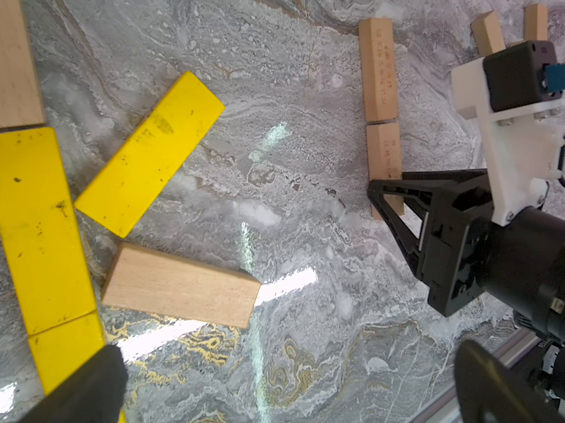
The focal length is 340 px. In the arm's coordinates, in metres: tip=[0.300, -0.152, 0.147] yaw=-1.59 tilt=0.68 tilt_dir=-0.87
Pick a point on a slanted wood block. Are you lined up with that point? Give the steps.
Slanted wood block: at (182, 284)
Going straight down, the gripper lands at: (177, 244)
Error right in the picture: about -0.002 m
Error up in the picture: about -0.018 m
Picture right, in the arm's axes = (cos(yaw), sin(yaw)) = (cos(-1.59), sin(-1.59)) = (-0.019, -1.000)
Picture up, in the arm's axes = (-sin(yaw), cos(yaw)) = (1.000, -0.019)
Move = error right * picture right + error up * picture up = -0.002 * (-0.019, -1.000) + (-0.018) * (1.000, -0.019) = (-0.018, 0.002) m
Goal = tip + move = (0.300, -0.152) + (-0.018, 0.002) = (0.282, -0.150) m
Length of the move = sqrt((-0.018)^2 + 0.002^2) = 0.018 m
Lined up (within 0.02 m)? 0.018 < 0.02, so yes
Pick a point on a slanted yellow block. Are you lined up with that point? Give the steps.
Slanted yellow block: at (150, 153)
Going straight down, the gripper lands at: (177, 244)
Error right in the picture: about -0.017 m
Error up in the picture: about 0.054 m
Picture right, in the arm's axes = (cos(yaw), sin(yaw)) = (cos(-1.59), sin(-1.59)) = (-0.019, -1.000)
Picture up, in the arm's axes = (-sin(yaw), cos(yaw)) = (1.000, -0.019)
Move = error right * picture right + error up * picture up = -0.017 * (-0.019, -1.000) + 0.054 * (1.000, -0.019) = (0.054, 0.016) m
Goal = tip + move = (0.300, -0.152) + (0.054, 0.016) = (0.354, -0.136) m
Length of the move = sqrt(0.054^2 + 0.016^2) = 0.056 m
Lined up (within 0.02 m)? 0.056 >= 0.02, so no
